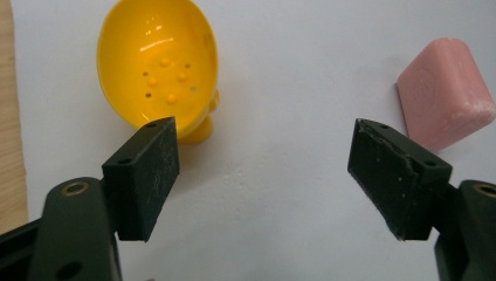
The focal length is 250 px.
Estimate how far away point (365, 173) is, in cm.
9.7
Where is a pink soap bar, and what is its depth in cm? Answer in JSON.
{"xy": [448, 105], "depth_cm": 17.2}
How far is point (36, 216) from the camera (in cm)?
15.9
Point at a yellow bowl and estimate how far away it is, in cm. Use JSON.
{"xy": [157, 62], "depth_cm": 19.4}
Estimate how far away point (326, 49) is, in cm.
25.6
